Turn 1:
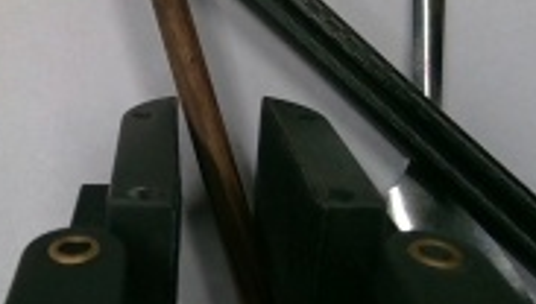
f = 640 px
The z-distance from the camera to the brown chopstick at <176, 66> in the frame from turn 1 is eleven centimetres.
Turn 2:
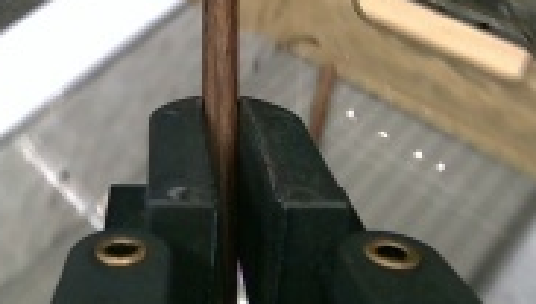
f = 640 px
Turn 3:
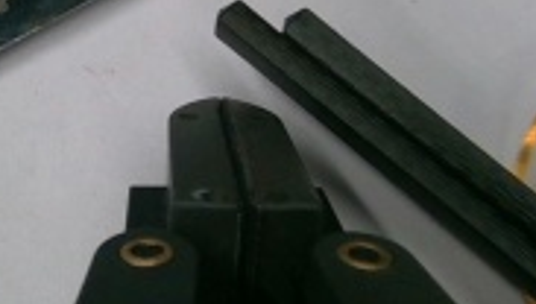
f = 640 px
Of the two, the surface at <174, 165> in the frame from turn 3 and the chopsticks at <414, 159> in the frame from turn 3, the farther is the chopsticks at <414, 159> in the frame from turn 3.
